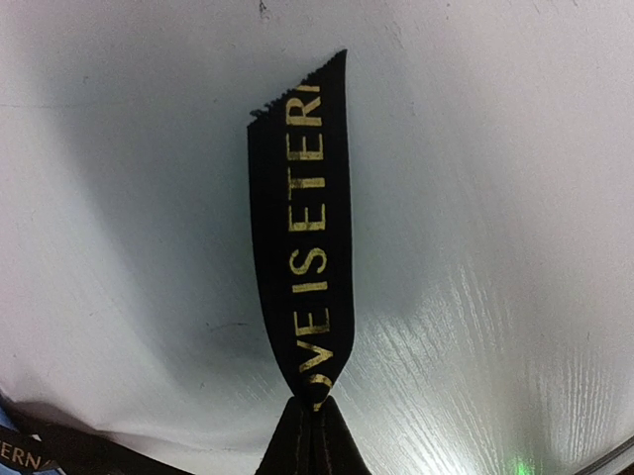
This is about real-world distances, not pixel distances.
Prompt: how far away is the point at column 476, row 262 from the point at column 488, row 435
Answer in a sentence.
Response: I get 0.087 metres.

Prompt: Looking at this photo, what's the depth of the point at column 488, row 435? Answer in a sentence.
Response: I'd estimate 0.117 metres.

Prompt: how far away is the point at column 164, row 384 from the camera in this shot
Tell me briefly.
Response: Approximately 0.117 metres.

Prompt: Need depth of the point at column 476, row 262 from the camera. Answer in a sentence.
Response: I'd say 0.094 metres.

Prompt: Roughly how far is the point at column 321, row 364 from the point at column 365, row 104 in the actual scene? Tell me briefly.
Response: Around 0.075 metres.

